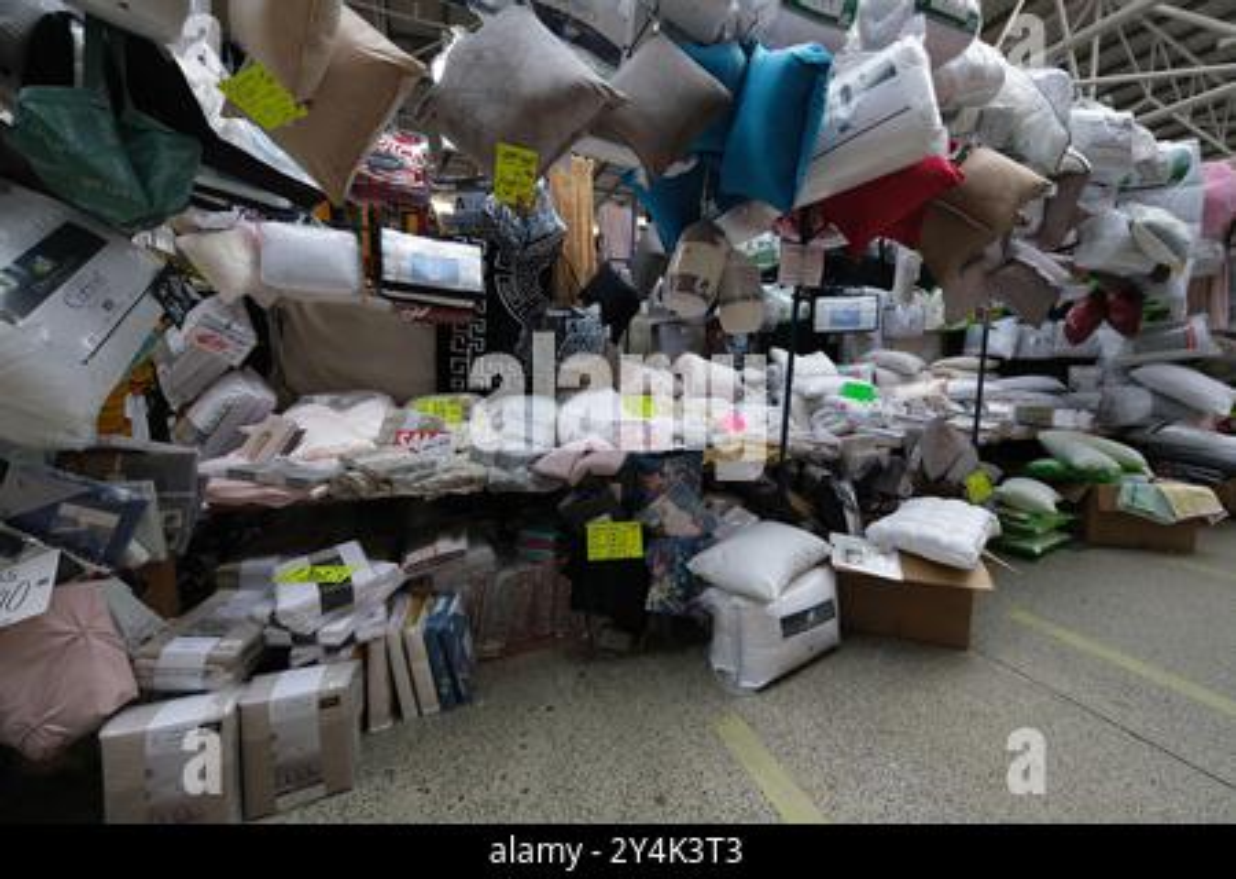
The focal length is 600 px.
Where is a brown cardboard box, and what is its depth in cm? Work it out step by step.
Location: (913, 602)
Opposite edges: (841, 605), (992, 589)
Size in pixels = sqrt((992 - 841)^2 + (605 - 589)^2) = 152 px
Actual size ≈ 62.4 cm
Distance from the camera = focal length * actual size / size in pixels = 600 * 62.4 / 152 = 246.3 cm
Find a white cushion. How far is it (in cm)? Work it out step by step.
Location: (759, 561)
Opposite edges: (693, 572), (828, 548)
Size in pixels = sqrt((828 - 693)^2 + (572 - 548)^2) = 137 px
Actual size ≈ 51.9 cm
Distance from the camera = focal length * actual size / size in pixels = 600 * 51.9 / 137 = 227.3 cm
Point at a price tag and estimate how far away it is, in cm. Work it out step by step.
Location: (262, 97)
Opposite edges: (232, 78), (295, 119)
Size in pixels = sqrt((295 - 232)^2 + (119 - 78)^2) = 75 px
Actual size ≈ 17.0 cm
Distance from the camera = focal length * actual size / size in pixels = 600 * 17.0 / 75 = 136.0 cm
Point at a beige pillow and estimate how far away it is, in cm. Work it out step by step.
Location: (350, 105)
Opposite edges: (317, 179), (383, 37)
Size in pixels = sqrt((383 - 317)^2 + (179 - 37)^2) = 157 px
Actual size ≈ 37.8 cm
Distance from the camera = focal length * actual size / size in pixels = 600 * 37.8 / 157 = 144.5 cm
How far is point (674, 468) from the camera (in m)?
2.557
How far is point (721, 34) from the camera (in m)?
1.737
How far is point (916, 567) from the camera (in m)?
2.445
